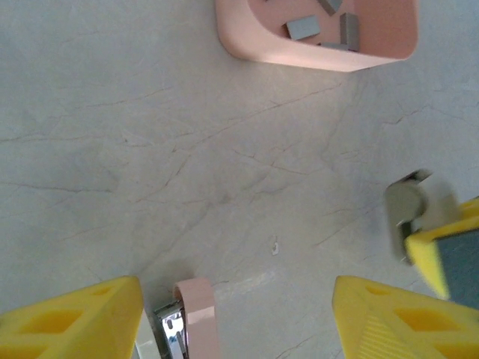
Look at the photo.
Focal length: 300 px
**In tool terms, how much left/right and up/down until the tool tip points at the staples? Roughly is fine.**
4 centimeters right, 8 centimeters up

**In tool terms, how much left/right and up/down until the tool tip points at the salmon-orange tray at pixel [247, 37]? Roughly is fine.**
1 centimeter right, 7 centimeters up

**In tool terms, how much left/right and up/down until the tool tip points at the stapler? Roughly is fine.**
2 centimeters left, 5 centimeters down

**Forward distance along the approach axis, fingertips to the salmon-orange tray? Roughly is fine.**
~10 centimeters

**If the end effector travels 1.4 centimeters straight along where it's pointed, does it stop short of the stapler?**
yep

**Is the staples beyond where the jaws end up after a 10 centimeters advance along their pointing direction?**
yep

